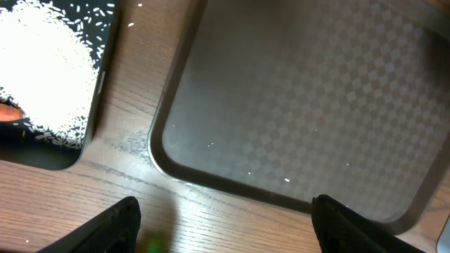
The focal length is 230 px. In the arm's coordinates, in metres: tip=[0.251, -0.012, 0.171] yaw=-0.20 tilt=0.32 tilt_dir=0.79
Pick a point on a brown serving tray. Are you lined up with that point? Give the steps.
Brown serving tray: at (302, 115)
Going straight down, the gripper lands at: (198, 126)
Error right in the image ≈ 0.131 m
Error up in the image ≈ 0.012 m
Image right, in the arm's axes = (cos(yaw), sin(yaw)) = (cos(-0.20), sin(-0.20)) = (0.980, -0.199)
Image up, in the arm's axes = (-sin(yaw), cos(yaw)) = (0.199, 0.980)
Move = error right · image right + error up · image up = 0.131 · (0.980, -0.199) + 0.012 · (0.199, 0.980) = (0.131, -0.014) m
Goal = tip + move = (0.251, -0.012) + (0.131, -0.014) = (0.382, -0.026) m
Distance to move = √(0.131² + (-0.014)²) = 0.132 m
Lined up (within 0.02 m)? 0.132 ≥ 0.02, so no
